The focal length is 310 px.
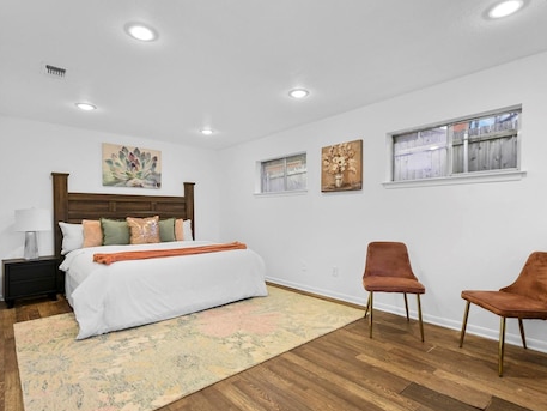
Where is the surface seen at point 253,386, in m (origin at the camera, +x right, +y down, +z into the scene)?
(-0.13, 1.16, 1.93)

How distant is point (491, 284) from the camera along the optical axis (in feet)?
8.91

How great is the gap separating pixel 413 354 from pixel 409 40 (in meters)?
2.39

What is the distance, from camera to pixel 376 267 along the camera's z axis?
316cm

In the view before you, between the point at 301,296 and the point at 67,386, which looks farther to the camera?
the point at 301,296

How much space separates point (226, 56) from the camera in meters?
2.51

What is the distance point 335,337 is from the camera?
2704 millimetres

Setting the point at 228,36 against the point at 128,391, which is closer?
the point at 128,391

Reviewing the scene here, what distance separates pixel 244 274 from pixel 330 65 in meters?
2.46

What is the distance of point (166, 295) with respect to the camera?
3.07 m

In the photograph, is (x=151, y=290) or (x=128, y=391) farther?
(x=151, y=290)

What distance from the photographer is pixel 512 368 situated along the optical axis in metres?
2.18

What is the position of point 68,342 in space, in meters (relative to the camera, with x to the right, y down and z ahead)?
(-1.72, 1.15, 2.52)

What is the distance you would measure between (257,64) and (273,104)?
0.97 meters

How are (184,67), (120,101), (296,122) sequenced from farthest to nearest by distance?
(296,122) → (120,101) → (184,67)

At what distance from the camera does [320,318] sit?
3.16 m

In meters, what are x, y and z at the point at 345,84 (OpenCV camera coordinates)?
(0.70, -1.18, 3.06)

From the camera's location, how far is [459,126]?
3078 millimetres

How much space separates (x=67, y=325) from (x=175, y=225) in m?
2.25

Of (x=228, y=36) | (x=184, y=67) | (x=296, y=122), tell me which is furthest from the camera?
(x=296, y=122)

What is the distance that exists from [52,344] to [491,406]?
3.17 metres

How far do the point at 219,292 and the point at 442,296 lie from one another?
2.32 meters

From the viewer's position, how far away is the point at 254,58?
2.54 m
